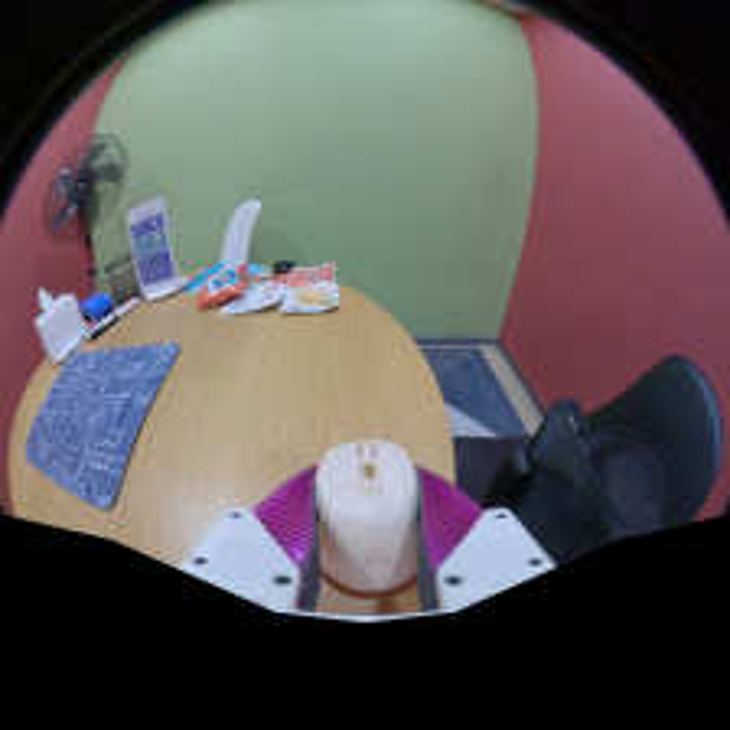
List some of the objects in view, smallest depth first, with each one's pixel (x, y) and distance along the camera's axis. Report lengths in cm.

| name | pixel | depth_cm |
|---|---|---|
| white sign stand | [148, 226] | 36.4 |
| orange snack packet | [226, 285] | 41.8 |
| white and red snack packet | [307, 288] | 44.8 |
| white curved plastic object | [239, 229] | 82.8 |

